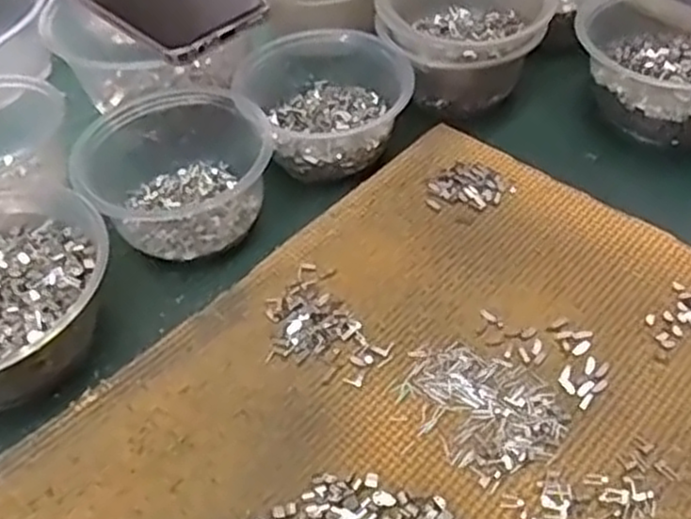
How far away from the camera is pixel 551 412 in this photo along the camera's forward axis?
1.158 feet

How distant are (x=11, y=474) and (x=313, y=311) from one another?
166 millimetres

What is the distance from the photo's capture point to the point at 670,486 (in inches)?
12.80

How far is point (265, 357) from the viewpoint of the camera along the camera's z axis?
388 mm

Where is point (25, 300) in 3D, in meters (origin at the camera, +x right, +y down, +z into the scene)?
(-0.158, 0.020, 0.368)

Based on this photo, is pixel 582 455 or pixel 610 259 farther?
pixel 610 259

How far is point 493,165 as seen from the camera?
47.4 cm

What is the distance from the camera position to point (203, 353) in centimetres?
39.4

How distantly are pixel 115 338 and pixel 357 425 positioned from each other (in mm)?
150

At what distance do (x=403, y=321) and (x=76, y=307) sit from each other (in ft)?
0.543

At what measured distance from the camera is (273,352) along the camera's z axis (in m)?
0.388

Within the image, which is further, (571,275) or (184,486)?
(571,275)

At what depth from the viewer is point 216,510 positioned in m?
0.334

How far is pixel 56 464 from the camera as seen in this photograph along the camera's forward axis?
1.159 feet

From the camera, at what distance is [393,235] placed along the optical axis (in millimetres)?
441

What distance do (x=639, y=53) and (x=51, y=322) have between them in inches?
17.07

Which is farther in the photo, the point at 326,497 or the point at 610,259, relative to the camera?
the point at 610,259

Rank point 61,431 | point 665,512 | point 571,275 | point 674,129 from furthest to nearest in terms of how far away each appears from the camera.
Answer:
point 674,129 → point 571,275 → point 61,431 → point 665,512

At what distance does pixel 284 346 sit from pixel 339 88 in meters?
0.213

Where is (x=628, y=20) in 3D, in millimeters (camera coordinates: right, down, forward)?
(227, -192, 597)

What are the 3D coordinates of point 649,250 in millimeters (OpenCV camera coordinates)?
(171, -5, 420)

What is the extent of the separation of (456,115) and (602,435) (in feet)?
0.841

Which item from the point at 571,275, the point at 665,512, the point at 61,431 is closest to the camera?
the point at 665,512
